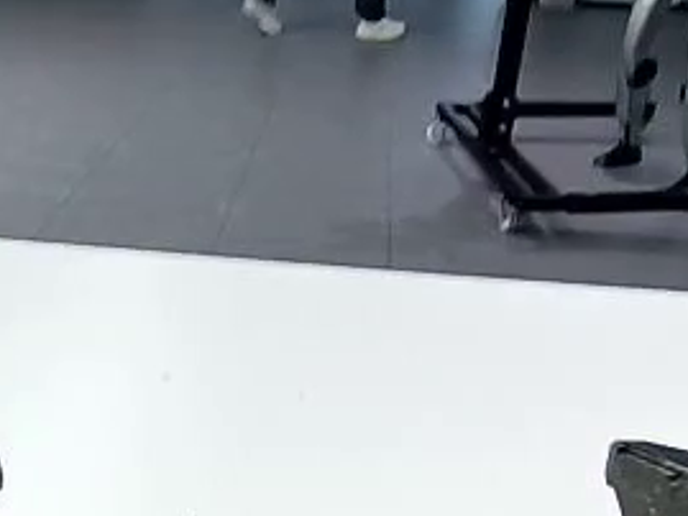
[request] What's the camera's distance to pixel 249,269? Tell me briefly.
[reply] 47.1 centimeters, roughly.
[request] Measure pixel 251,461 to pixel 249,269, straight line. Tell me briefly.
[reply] I'd say 17.3 centimeters.
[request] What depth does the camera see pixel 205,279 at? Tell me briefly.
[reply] Looks like 45.7 centimeters.
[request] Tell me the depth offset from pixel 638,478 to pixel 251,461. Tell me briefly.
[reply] Just about 22.5 centimeters.
